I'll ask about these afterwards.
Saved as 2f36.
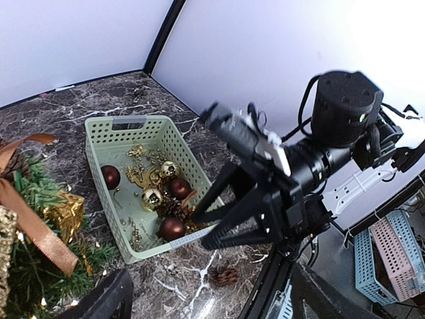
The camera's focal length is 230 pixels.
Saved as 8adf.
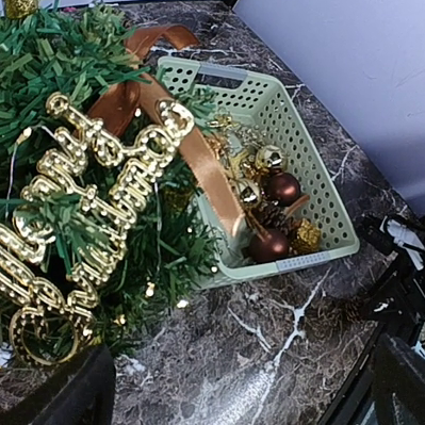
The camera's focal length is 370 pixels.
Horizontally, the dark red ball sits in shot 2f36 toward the left.
